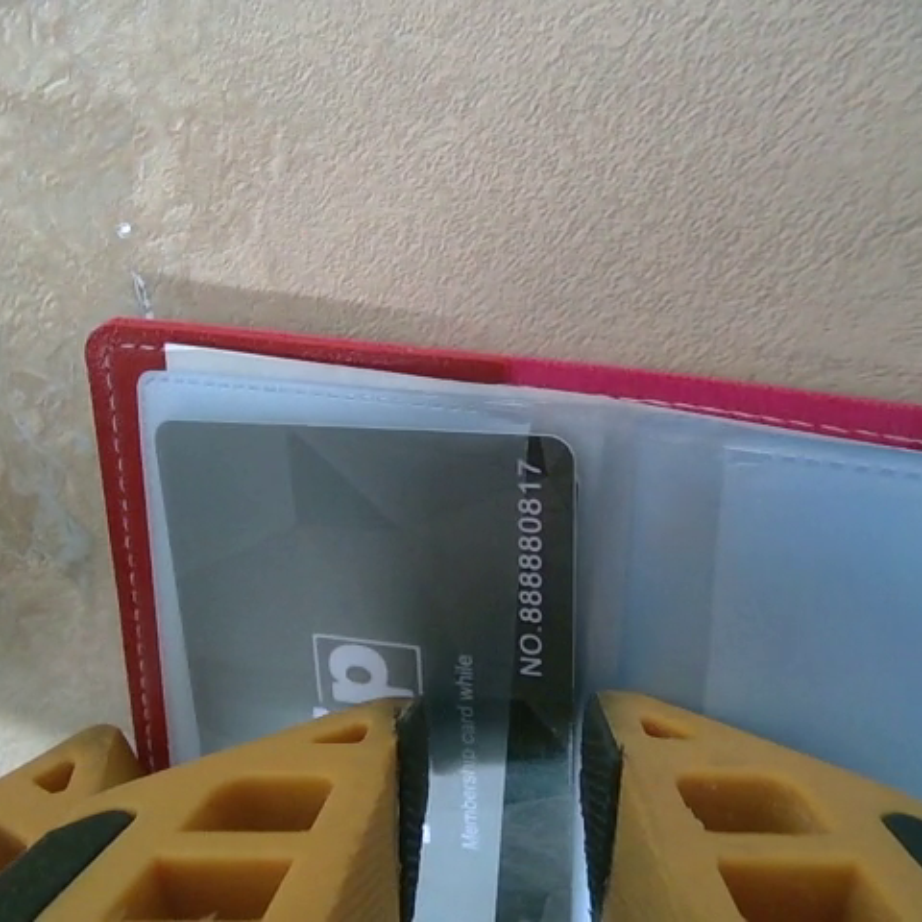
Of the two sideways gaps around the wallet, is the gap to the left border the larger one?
Yes
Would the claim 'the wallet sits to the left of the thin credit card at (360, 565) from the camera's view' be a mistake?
Yes
